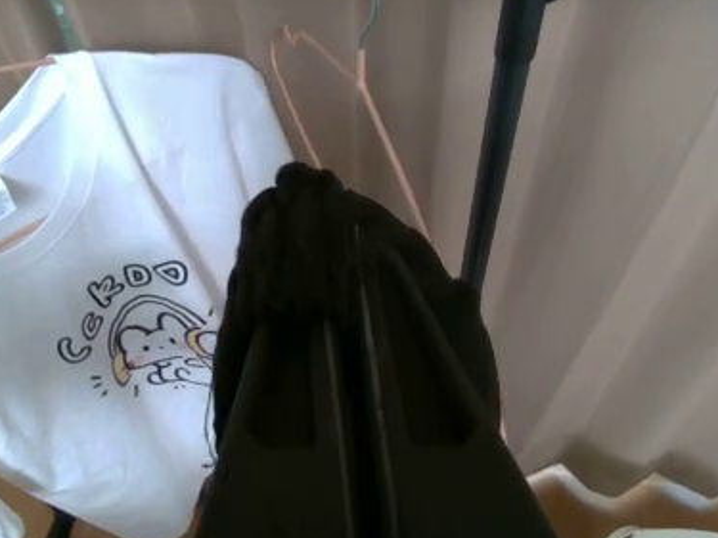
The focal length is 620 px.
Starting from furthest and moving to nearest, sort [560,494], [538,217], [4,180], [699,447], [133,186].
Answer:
[560,494] > [699,447] > [538,217] > [133,186] > [4,180]

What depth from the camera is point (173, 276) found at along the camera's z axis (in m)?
0.631

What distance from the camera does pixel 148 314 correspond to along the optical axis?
683mm

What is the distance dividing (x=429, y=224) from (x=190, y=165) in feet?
1.020

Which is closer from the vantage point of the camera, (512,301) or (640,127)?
(640,127)

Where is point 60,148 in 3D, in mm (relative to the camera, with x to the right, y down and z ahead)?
(-245, -100, 493)

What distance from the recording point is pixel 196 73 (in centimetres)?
54.1

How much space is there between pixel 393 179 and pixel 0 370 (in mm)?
475

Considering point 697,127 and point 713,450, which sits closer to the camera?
point 697,127

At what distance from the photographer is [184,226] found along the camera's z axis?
1.998ft

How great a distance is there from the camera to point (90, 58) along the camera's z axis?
46.9 cm

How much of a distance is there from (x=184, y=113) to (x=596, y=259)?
0.536 meters

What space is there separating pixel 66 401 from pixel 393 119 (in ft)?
1.549

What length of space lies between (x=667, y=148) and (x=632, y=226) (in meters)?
0.115

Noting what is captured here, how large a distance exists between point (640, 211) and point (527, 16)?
1.504ft

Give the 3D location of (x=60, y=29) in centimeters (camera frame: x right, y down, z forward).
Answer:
(-28.5, -23.0, 57.2)

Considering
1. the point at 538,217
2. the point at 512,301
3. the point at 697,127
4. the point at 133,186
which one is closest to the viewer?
the point at 133,186

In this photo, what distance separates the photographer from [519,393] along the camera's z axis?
111.2 centimetres

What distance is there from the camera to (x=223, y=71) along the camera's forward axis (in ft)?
1.830

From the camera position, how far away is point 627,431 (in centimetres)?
115.1

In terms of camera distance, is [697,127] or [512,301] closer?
[697,127]

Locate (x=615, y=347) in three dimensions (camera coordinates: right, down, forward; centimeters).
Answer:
(37.8, 11.7, 97.2)

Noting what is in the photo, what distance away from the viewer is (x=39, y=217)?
514mm
